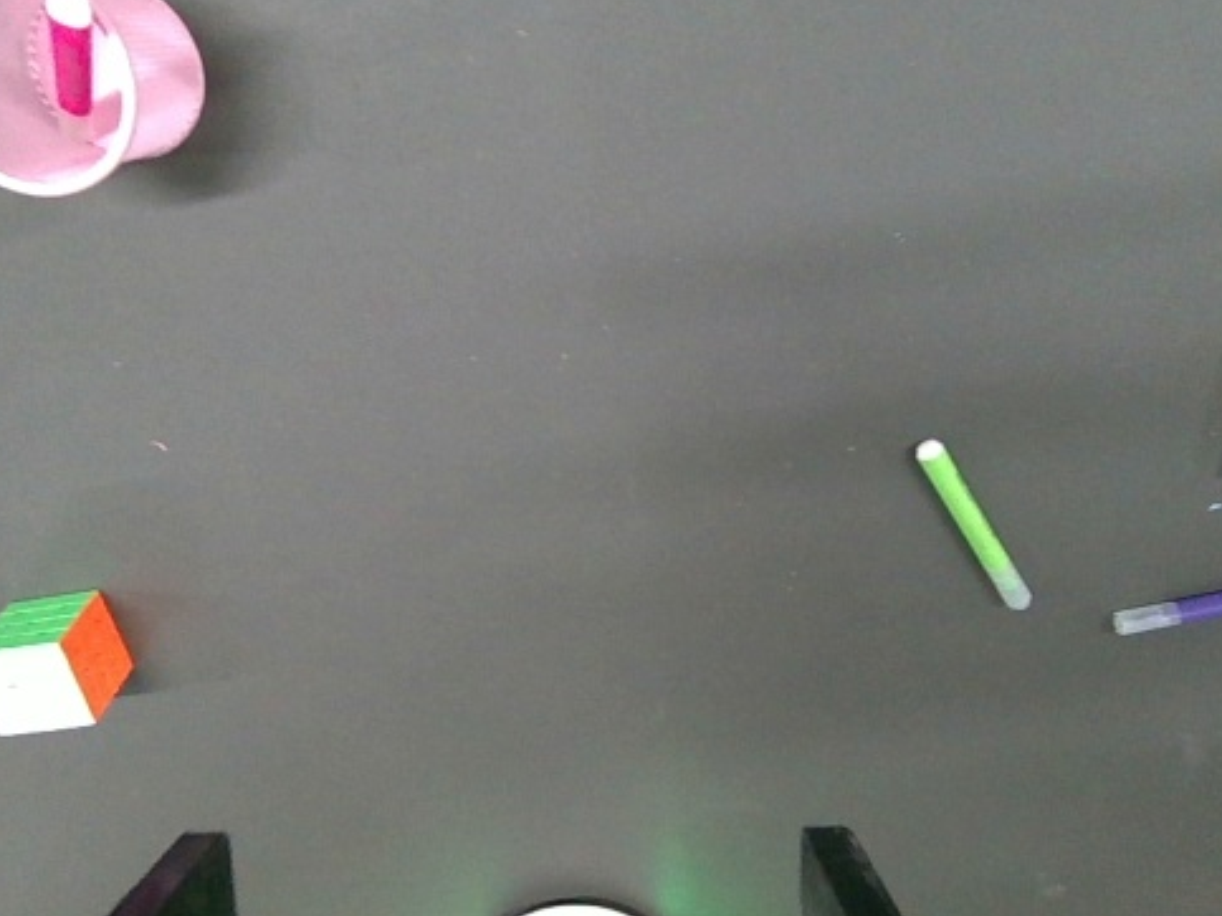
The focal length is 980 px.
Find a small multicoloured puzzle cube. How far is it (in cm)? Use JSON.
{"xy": [49, 659], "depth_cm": 56.9}
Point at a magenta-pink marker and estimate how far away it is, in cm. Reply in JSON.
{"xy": [69, 59], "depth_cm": 39.6}
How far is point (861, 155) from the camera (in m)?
0.498
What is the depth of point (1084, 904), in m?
0.745
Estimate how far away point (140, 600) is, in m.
0.613
